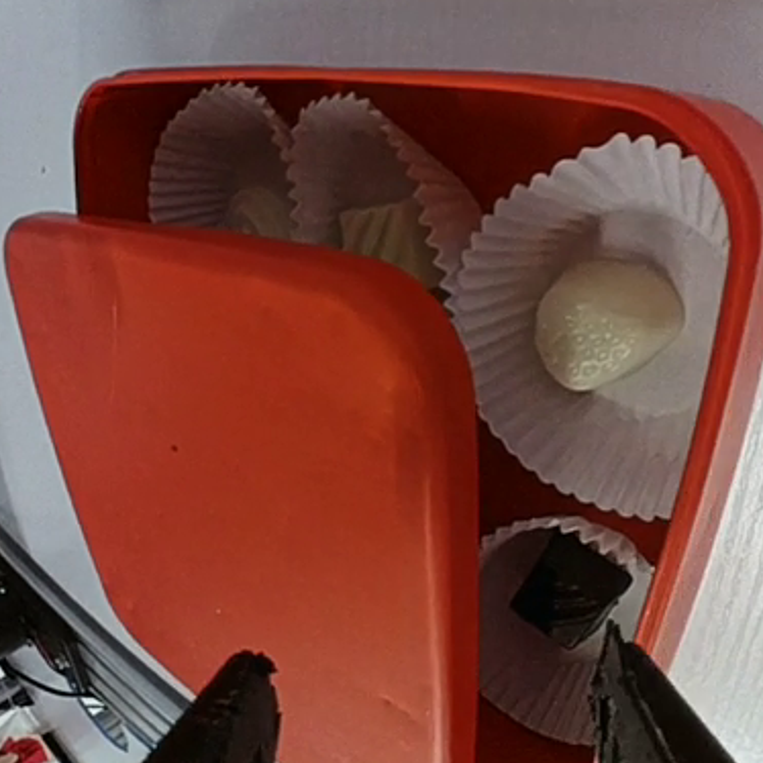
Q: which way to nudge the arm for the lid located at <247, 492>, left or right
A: With respect to the fingers, the lid located at <247, 492> is located on the left.
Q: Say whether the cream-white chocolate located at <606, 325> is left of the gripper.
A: Nope
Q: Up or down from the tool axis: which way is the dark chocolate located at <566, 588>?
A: In the gripper frame, pointing straight at the dark chocolate located at <566, 588> requires the gripper to move down.
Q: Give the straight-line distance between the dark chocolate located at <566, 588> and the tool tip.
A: The distance from the fingertips to the dark chocolate located at <566, 588> is 9.8cm.
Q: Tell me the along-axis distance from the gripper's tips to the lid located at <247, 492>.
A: Measured along the approach axis, the fingertips are short of the lid located at <247, 492> by 6.1cm.
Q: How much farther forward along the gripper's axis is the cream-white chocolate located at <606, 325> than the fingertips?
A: In the gripper's forward direction, the gap from the tips to the cream-white chocolate located at <606, 325> measures 7.9cm.
